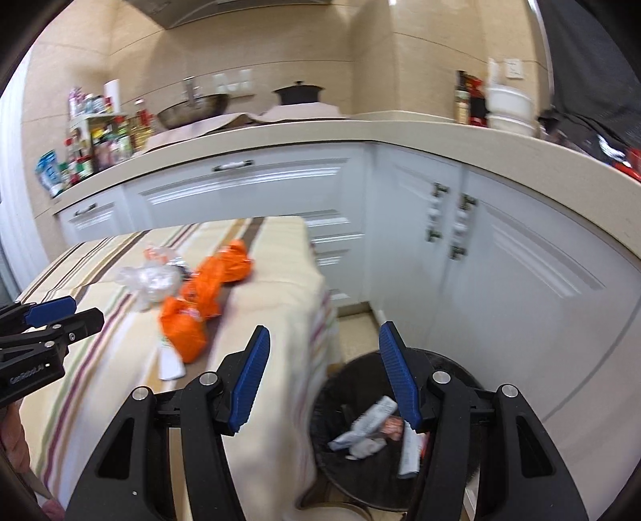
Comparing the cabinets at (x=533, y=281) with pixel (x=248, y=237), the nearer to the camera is the cabinets at (x=533, y=281).
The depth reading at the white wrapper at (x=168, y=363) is seventeen centimetres.
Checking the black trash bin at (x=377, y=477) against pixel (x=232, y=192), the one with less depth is the black trash bin at (x=377, y=477).
